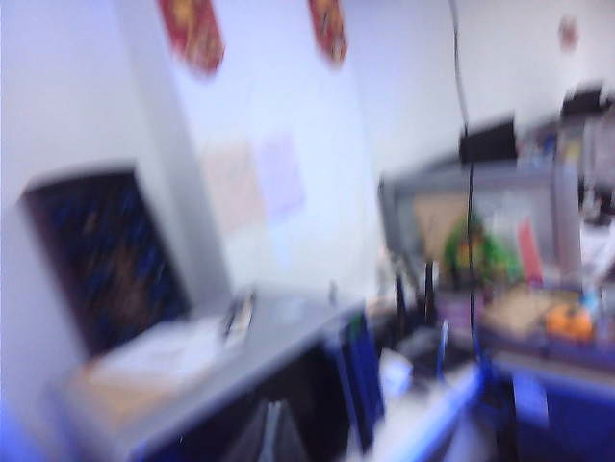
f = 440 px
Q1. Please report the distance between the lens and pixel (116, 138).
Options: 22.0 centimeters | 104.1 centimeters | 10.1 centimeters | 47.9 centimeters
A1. 104.1 centimeters

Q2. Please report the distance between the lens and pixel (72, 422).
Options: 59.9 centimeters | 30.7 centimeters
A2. 59.9 centimeters

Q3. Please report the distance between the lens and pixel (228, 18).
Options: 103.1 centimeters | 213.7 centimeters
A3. 103.1 centimeters

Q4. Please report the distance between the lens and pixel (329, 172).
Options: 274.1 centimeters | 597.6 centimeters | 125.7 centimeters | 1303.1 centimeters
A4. 125.7 centimeters

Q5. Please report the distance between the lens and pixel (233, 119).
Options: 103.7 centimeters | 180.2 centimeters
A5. 103.7 centimeters

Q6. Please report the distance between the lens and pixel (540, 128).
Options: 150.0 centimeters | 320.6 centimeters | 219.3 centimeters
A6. 219.3 centimeters

